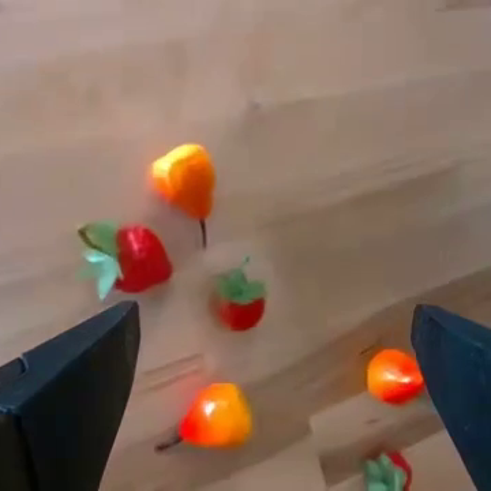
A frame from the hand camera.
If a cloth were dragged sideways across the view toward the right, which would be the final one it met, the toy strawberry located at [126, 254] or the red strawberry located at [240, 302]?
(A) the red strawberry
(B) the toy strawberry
(A) the red strawberry

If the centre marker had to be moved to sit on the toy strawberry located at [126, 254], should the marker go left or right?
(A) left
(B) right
(A) left

